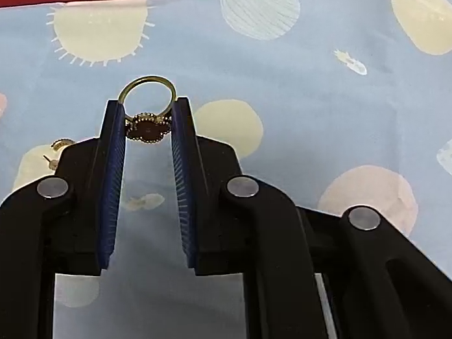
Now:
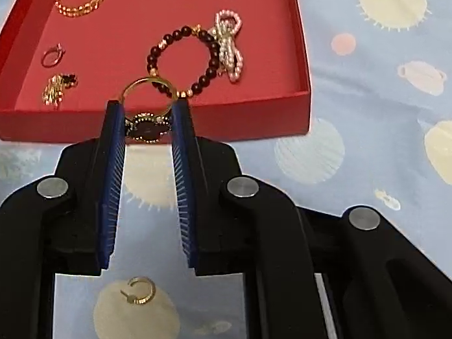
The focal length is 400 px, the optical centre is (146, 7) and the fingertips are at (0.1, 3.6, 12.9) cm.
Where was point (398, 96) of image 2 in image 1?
out of view
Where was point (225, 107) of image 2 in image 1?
out of view
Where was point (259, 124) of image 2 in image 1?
out of view
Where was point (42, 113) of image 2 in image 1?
out of view
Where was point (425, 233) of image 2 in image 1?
[398, 105]
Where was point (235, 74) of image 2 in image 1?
out of view
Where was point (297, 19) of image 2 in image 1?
out of view
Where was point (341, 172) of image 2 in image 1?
[296, 29]
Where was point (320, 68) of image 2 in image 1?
out of view
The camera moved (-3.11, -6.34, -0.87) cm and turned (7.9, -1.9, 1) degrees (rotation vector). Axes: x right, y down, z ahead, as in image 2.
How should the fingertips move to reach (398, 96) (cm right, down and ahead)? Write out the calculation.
In image 1: out of view, so can't triangulate
Depth ≈ 22.9 cm
Right of the camera ≈ 17.2 cm
Down from the camera ≈ 6.1 cm
Offset = (right, down, depth) - fingertips = (17.2, 6.1, 22.9) - (0.1, 3.6, 12.9) = (17.1, 2.5, 10.0) cm
Would the fingertips close on that exact spot? no
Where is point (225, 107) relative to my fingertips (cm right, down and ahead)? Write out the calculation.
In image 1: out of view, so can't triangulate
Depth ≈ 21.8 cm
Right of the camera ≈ 4.4 cm
Down from the camera ≈ 5.6 cm
Offset = (right, down, depth) - fingertips = (4.4, 5.6, 21.8) - (0.1, 3.6, 12.9) = (4.3, 2.0, 8.9) cm
Would the fingertips close on that exact spot? no
